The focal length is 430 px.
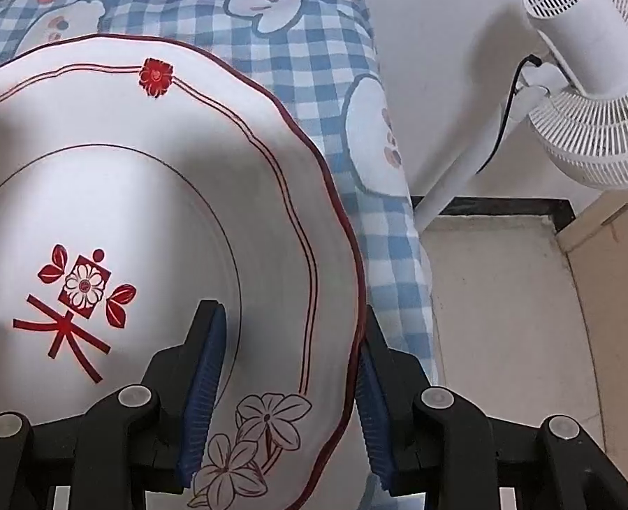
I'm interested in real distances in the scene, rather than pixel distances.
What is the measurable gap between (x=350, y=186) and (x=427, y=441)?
0.20 metres

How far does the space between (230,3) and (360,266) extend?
0.980ft

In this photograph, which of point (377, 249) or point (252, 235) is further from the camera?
point (377, 249)

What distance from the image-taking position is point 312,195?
0.375ft

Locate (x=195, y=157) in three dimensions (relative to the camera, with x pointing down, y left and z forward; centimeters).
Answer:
(-3.1, 3.7, 13.0)

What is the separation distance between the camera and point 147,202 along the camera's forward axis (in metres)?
0.14

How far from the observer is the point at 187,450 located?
0.07m

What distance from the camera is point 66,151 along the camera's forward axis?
13.3 cm

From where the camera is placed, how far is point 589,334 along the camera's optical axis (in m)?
1.06

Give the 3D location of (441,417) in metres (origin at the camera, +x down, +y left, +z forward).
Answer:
(0.031, -0.024, 0.075)

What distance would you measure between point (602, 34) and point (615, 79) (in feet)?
0.22

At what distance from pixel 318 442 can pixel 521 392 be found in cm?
109.4

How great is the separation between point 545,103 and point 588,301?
0.84m

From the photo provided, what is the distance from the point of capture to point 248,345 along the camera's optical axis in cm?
11.8

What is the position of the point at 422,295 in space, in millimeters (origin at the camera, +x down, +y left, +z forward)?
(24, -61, 237)

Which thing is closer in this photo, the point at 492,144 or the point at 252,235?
the point at 252,235

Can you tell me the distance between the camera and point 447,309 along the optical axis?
1054 millimetres

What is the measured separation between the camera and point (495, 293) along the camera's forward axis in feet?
3.56

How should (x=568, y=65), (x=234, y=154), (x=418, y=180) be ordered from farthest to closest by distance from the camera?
1. (x=418, y=180)
2. (x=568, y=65)
3. (x=234, y=154)

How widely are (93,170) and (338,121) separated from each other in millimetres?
177

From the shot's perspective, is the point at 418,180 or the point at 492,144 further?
the point at 418,180

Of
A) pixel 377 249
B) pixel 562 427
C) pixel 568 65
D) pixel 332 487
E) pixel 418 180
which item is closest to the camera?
pixel 562 427

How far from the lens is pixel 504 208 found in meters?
1.15
